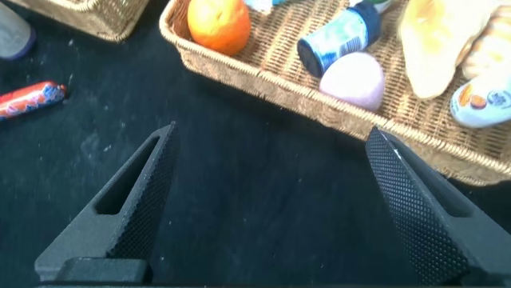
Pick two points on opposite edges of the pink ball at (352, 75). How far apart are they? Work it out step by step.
Actual size ≈ 5.7 cm
Edges: (330, 67), (384, 88)
Size in the image = √((384 − 330)² + (88 − 67)²) = 58 px
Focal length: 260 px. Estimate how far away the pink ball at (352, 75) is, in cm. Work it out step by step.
Distance from the camera = focal length × actual size ÷ size in the image = 260 × 5.7 ÷ 58 = 25.6 cm
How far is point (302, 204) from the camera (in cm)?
29.0
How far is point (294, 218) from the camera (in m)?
0.288
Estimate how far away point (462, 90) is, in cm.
26.2
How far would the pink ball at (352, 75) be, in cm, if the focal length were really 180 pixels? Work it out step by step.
Distance from the camera = focal length × actual size ÷ size in the image = 180 × 5.7 ÷ 58 = 17.7 cm
